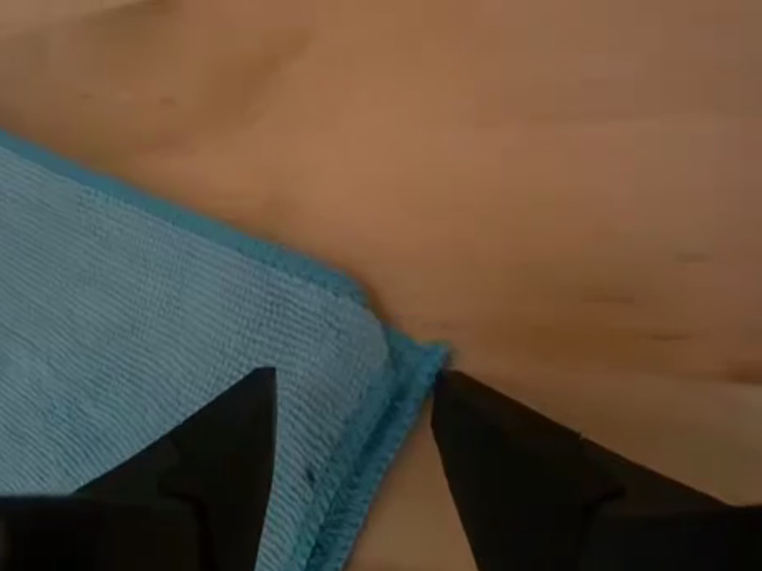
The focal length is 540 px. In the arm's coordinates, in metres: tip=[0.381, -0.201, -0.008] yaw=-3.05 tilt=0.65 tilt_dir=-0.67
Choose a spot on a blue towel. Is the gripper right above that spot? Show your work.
Blue towel: pixel (77, 307)
Going straight down, the gripper lands at: (369, 397)
Gap right in the image ≈ -0.085 m
Gap up in the image ≈ 0.021 m
Image right, in the arm's axes = (cos(yaw), sin(yaw)) = (cos(-3.05), sin(-3.05)) = (-0.996, -0.091)
Image up, in the arm's axes = (-sin(yaw), cos(yaw)) = (0.091, -0.996)
Move = gap right × image right + gap up × image up = -0.085 × (-0.996, -0.091) + 0.021 × (0.091, -0.996) = (0.087, -0.013) m
Target = tip + move = (0.381, -0.201) + (0.087, -0.013) = (0.468, -0.214) m
Length of the move = √(0.087² + (-0.013)²) = 0.088 m
Lined up (within 0.02 m)? 0.088 ≥ 0.02, so no
